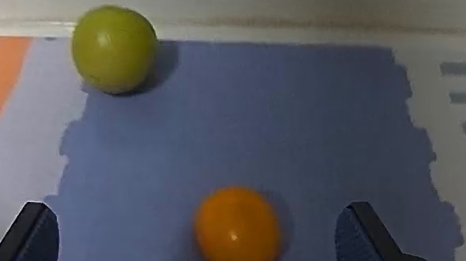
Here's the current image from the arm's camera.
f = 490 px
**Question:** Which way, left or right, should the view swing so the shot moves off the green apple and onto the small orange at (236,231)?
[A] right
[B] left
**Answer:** [A] right

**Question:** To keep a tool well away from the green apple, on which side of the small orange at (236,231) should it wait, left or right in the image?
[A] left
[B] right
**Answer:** [B] right

